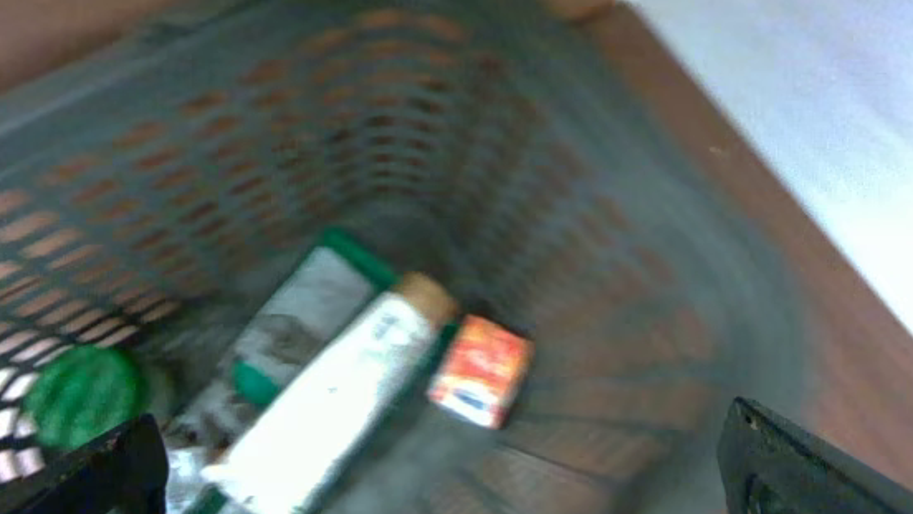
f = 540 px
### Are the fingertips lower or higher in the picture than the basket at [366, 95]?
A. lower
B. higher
A

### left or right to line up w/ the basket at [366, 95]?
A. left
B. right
A

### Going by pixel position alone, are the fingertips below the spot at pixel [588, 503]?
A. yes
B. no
B

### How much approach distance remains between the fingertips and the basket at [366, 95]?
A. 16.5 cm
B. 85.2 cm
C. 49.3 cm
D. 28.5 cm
D

